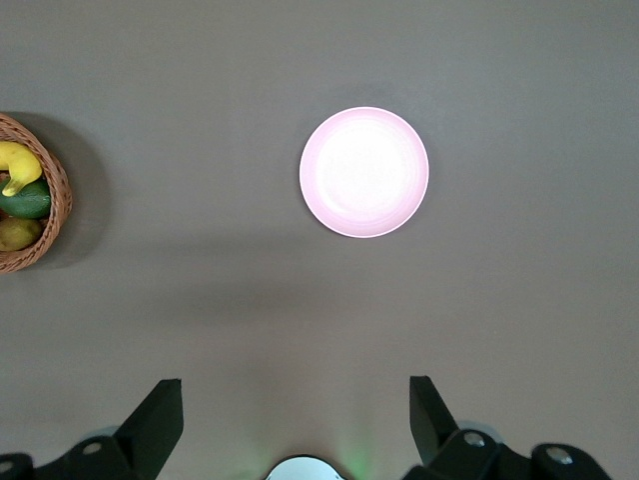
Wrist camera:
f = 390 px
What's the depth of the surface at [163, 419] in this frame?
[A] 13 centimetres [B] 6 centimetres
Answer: [A] 13 centimetres
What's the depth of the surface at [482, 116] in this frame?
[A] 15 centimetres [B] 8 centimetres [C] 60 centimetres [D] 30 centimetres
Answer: [C] 60 centimetres
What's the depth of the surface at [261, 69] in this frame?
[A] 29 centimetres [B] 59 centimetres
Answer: [B] 59 centimetres
